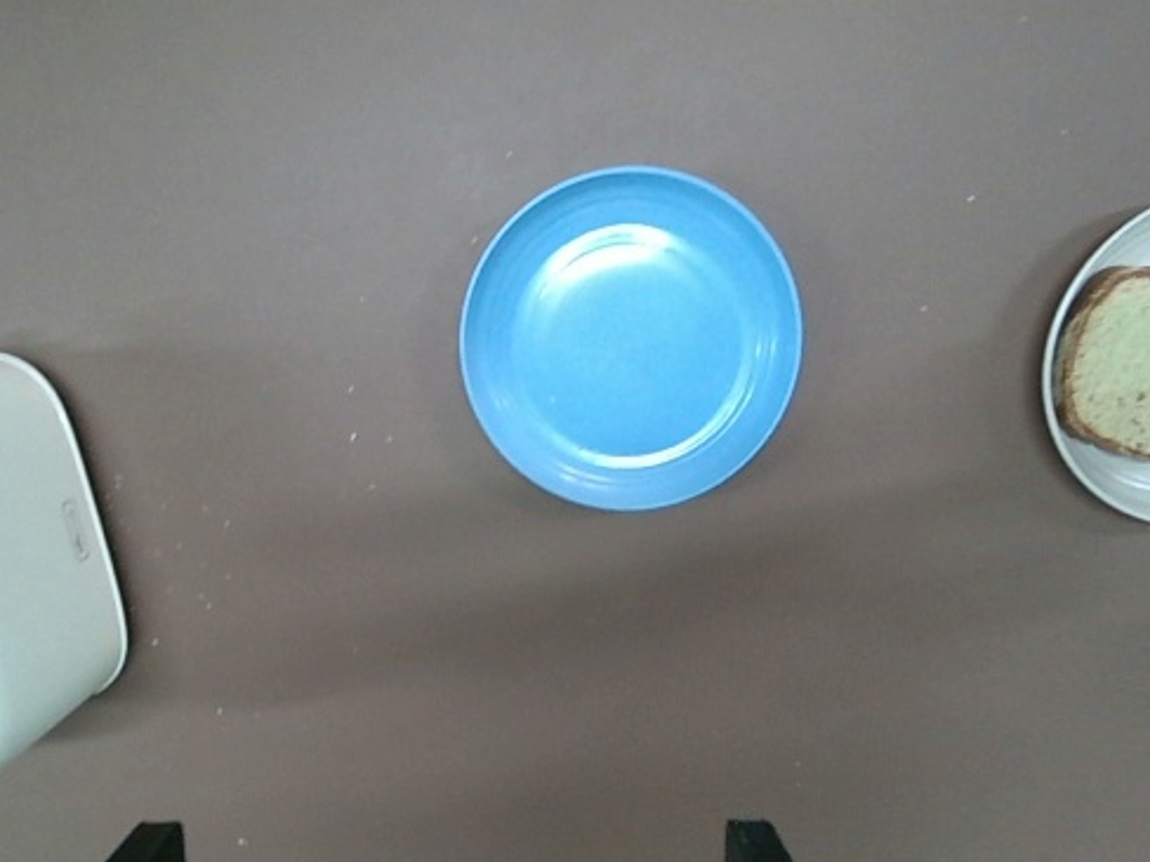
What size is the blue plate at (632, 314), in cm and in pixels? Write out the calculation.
Physical size ≈ 19.8 cm
Edge pixels: (463, 357), (801, 319)
Size in pixels = √((801 - 463)² + (357 - 319)²) = 340 px
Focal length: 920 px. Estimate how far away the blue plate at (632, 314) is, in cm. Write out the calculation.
Distance from the camera = focal length × physical size / size in pixels = 920 × 19.8 / 340 = 53.6 cm
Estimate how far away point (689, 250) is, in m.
0.534
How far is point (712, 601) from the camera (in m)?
0.588
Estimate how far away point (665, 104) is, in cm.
52.4
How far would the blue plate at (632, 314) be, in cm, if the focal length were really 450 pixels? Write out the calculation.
Distance from the camera = focal length × physical size / size in pixels = 450 × 19.8 / 340 = 26.2 cm
